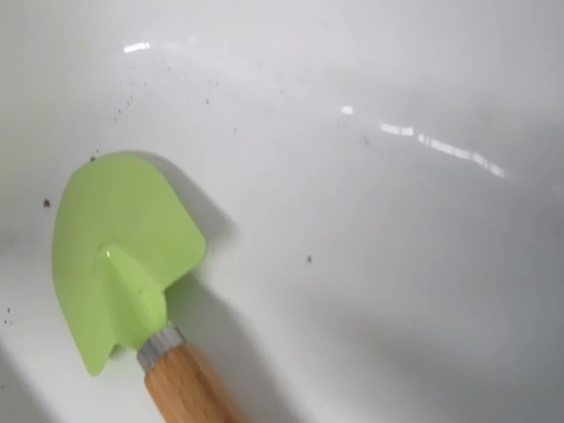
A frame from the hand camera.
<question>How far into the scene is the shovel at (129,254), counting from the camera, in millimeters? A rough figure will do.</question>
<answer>161 mm</answer>
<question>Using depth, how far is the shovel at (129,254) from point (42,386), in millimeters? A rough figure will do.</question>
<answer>76 mm</answer>
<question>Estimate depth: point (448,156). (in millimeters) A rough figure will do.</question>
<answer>147 mm</answer>
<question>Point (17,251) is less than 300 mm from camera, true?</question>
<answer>Yes</answer>
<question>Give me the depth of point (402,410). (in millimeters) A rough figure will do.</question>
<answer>138 mm</answer>
